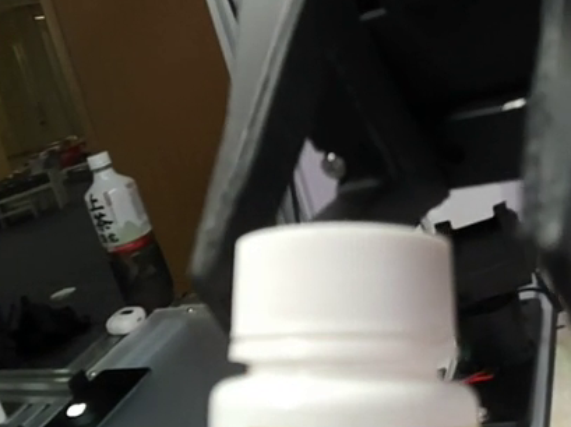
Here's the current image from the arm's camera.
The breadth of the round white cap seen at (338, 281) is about 1.3 cm.
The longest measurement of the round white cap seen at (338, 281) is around 2.6 cm.
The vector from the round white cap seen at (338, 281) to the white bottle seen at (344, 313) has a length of 0.4 cm.
